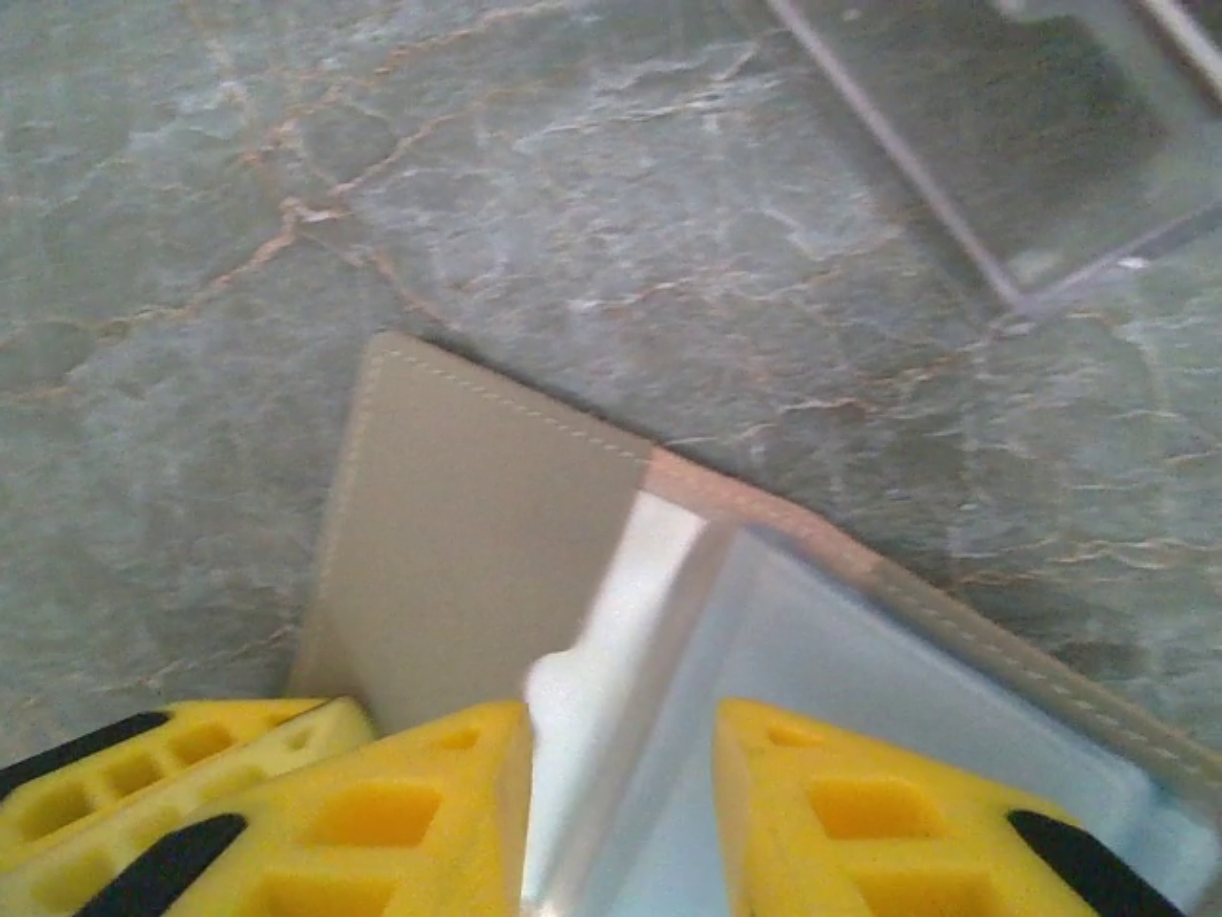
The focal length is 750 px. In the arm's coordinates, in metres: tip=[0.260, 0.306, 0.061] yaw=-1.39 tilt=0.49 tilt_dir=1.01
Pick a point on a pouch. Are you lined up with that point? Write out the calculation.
Pouch: at (459, 516)
Spot straight below the gripper: (710, 618)
Error right in the picture ≈ -0.050 m
Error up in the picture ≈ 0.014 m
Picture right, in the arm's axes = (cos(yaw), sin(yaw)) = (cos(-1.39), sin(-1.39)) = (0.180, -0.984)
Picture up, in the arm's axes = (-sin(yaw), cos(yaw)) = (0.984, 0.180)
Move = error right · picture right + error up · picture up = -0.050 · (0.180, -0.984) + 0.014 · (0.984, 0.180) = (0.005, 0.052) m
New position = tip + move = (0.260, 0.306) + (0.005, 0.052) = (0.265, 0.358) m
Length of the move = √(0.005² + 0.052²) = 0.052 m
Lined up (within 0.02 m)? 0.052 ≥ 0.02, so no
